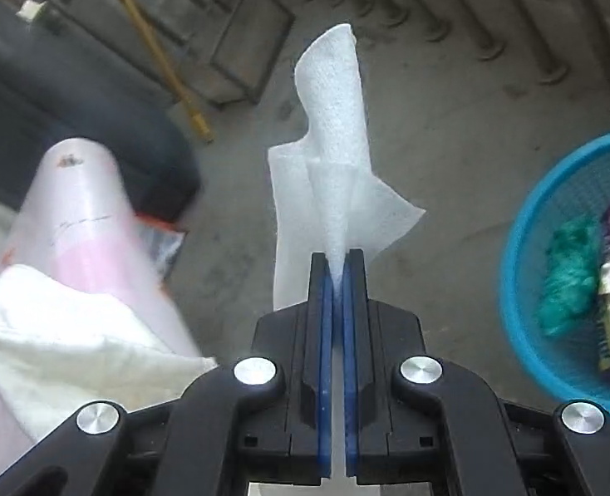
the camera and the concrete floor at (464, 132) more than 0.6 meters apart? yes
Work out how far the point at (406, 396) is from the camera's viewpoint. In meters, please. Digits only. 0.080
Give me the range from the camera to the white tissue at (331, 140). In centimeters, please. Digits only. 13.7
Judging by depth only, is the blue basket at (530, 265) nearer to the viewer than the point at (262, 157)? yes
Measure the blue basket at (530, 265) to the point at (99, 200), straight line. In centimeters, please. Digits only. 49.1
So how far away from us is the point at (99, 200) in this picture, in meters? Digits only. 0.595
